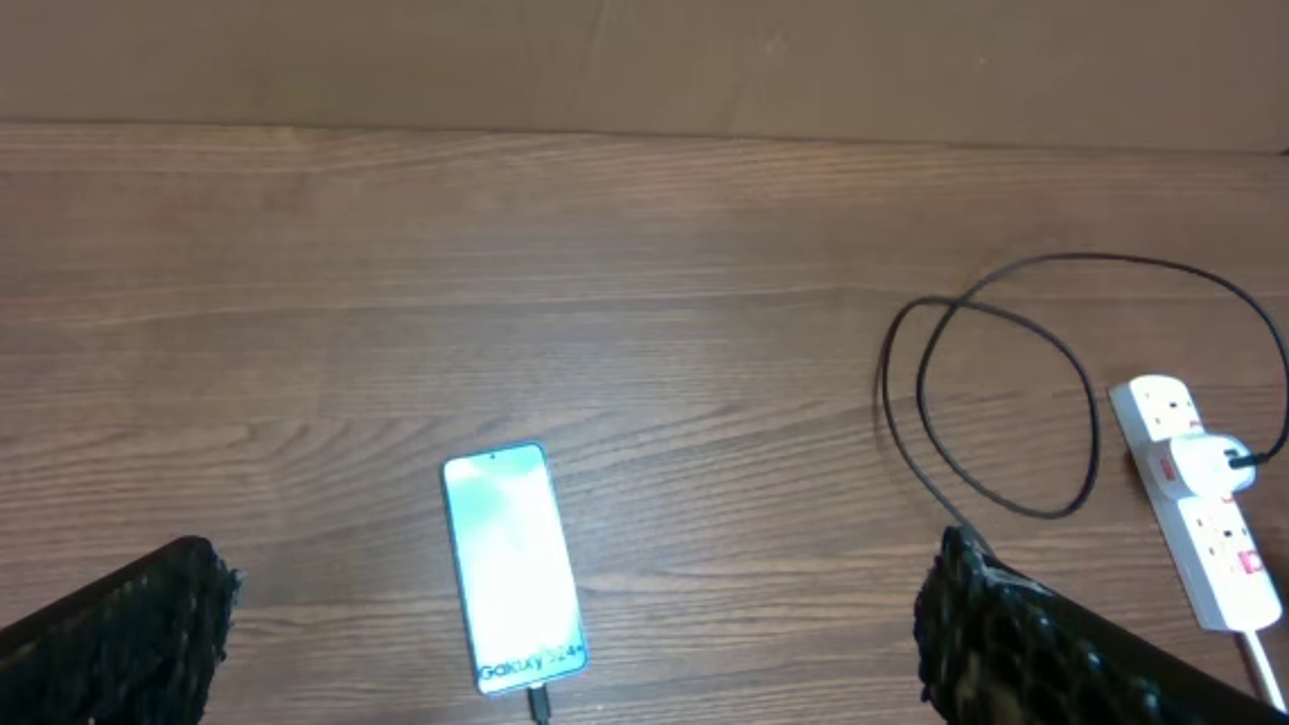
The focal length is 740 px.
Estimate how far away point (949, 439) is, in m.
0.614
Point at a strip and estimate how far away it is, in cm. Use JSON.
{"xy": [1204, 511], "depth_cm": 60.0}
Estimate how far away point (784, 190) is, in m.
0.681
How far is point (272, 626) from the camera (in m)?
0.477
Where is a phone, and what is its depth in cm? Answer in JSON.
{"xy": [511, 586], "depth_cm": 50.4}
